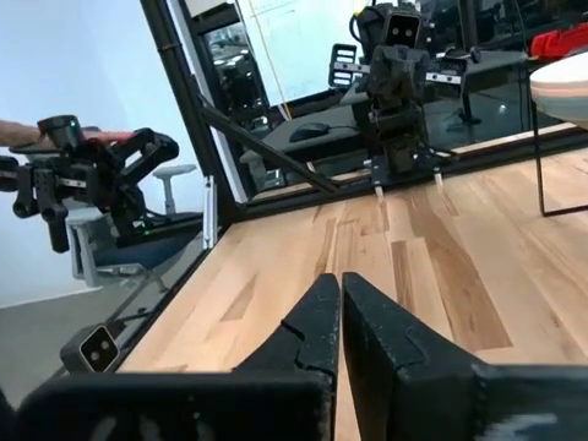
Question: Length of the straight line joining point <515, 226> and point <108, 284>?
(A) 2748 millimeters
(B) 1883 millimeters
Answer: B

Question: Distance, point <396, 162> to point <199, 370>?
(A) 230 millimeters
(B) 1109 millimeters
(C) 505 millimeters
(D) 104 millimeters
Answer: C

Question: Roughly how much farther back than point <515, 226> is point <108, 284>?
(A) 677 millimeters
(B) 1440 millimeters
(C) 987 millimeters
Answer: B

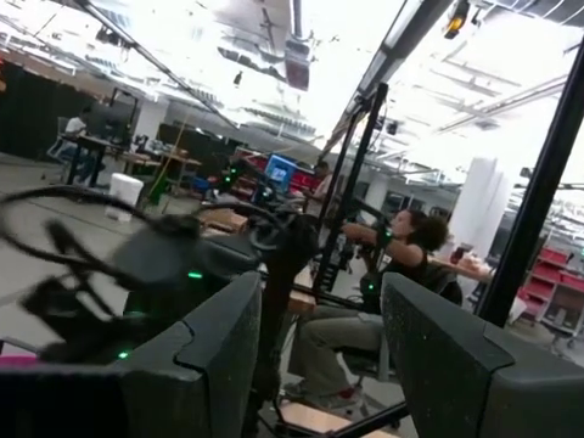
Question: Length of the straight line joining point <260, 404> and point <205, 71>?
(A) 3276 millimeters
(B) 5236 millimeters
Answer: B

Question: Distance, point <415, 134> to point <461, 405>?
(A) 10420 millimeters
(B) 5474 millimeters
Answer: B

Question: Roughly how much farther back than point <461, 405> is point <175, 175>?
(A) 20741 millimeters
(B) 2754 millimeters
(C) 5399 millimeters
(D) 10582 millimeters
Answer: C

